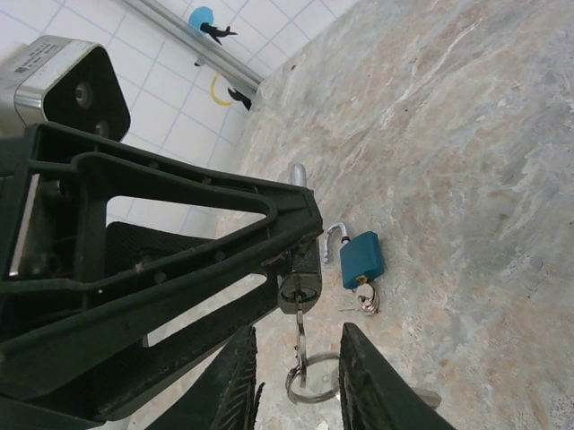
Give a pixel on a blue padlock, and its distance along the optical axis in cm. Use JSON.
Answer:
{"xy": [361, 258], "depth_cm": 27.0}

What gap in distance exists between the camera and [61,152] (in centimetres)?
9.5

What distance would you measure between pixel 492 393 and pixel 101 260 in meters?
0.191

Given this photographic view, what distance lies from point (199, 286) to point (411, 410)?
0.051 metres

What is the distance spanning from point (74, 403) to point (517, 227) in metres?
0.221

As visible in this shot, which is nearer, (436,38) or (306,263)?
(306,263)

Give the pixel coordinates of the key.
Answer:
(300,345)

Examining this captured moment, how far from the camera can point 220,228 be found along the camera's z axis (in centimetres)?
58.5

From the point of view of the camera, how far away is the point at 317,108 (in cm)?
47.9

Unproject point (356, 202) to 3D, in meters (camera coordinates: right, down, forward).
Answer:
(0.062, -0.012, 0.328)

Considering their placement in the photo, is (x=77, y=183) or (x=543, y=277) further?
(x=543, y=277)

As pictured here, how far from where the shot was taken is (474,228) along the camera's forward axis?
221mm

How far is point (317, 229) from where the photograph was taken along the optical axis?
0.326 feet

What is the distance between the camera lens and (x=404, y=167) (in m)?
0.295

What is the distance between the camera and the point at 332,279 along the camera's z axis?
0.310 meters

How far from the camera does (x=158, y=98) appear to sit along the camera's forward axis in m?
0.696

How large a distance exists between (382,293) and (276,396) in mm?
136

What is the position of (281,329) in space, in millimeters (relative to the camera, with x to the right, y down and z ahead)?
(-9, 110, 338)

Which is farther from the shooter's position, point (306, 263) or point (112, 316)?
point (306, 263)
